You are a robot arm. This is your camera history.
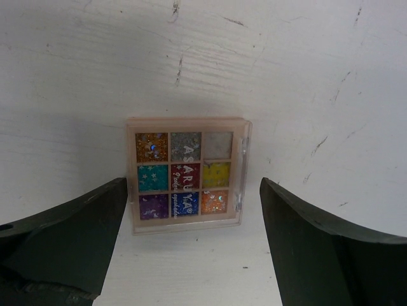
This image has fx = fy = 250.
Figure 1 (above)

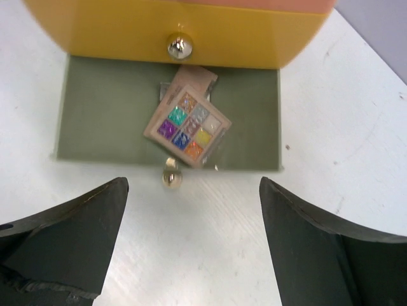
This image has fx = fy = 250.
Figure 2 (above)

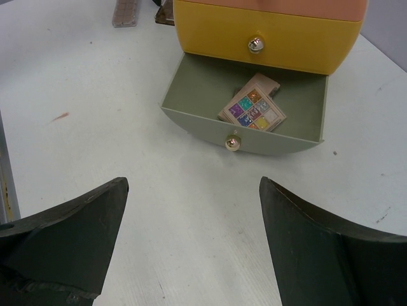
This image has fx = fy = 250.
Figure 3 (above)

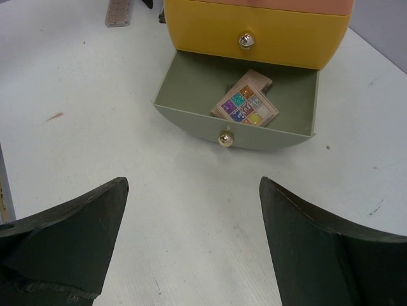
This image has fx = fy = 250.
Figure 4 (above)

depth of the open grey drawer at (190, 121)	35.4cm
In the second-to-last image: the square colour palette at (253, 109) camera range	37.6cm
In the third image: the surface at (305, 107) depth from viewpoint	36.1cm
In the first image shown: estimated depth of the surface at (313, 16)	13.7cm
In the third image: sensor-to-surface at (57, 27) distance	56.1cm
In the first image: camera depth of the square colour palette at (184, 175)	15.0cm
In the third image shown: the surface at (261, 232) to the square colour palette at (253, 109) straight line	17.9cm
